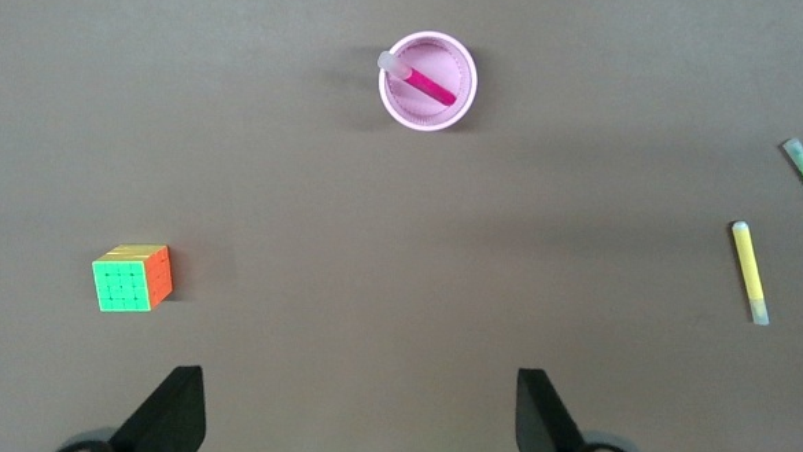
sideways offset of the pink cup at pixel (x=459, y=106) from fingertips (millimetres; use signs: + is right) ... 73
EE-frame vertical error the pink cup at pixel (x=459, y=106) (millimetres; count up as positive) ... 121
the pink cup at pixel (x=459, y=106) camera distance (millimetres) ... 512
